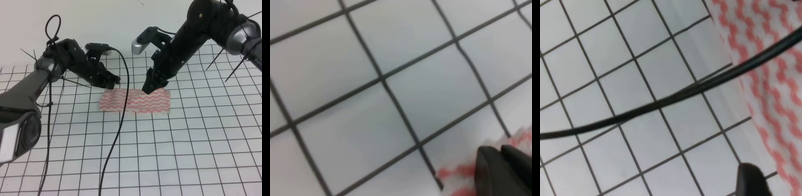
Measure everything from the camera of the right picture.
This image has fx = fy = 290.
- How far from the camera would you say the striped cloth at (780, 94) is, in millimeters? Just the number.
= 253
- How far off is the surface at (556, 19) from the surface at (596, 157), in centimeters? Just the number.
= 14.3
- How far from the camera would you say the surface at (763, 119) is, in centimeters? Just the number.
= 25.4
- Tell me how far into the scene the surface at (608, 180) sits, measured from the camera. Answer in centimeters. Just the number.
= 28.0
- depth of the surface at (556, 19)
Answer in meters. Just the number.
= 0.297
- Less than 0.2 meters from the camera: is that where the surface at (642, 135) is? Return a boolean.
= false
